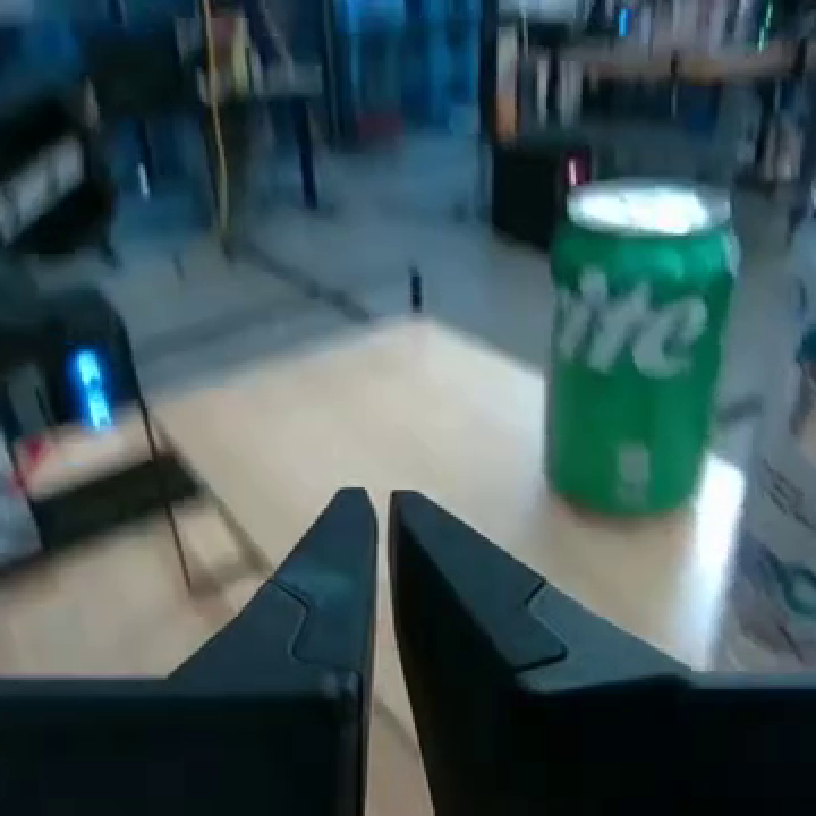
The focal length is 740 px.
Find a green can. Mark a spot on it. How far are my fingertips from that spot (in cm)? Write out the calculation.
Where the fingertips would meet: pixel (395, 525), depth ≈ 10.9 cm
Green can: pixel (642, 252), depth ≈ 24.3 cm
Ahead = object depth − fingertip depth = 24.3 − 10.9 = 13.4 cm
Right of the fingertips ≈ 9.5 cm
Down from the fingertips ≈ -6.7 cm
Straight-line distance = √(ahead² + right² + down²) = √(13.4² + 9.5² + (-6.7)²) = 17.7 cm
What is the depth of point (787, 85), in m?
2.840
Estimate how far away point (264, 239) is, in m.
4.102
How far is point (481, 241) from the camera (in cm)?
361.9
